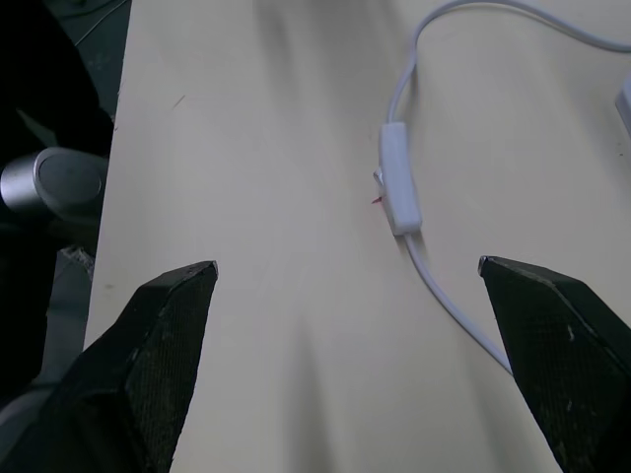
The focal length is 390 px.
**The spot at x=449, y=41 is how far from the spot at x=270, y=291 in mm?**
210mm

**How much more depth does the spot at x=270, y=291 have than the spot at x=539, y=419 in mm?**
128mm

**How far does the spot at x=529, y=292 lie from the point of view of this shot in mm?**
80mm

**Quick check: how far is the spot at x=570, y=134 from the spot at x=134, y=115 in mm?**
279mm

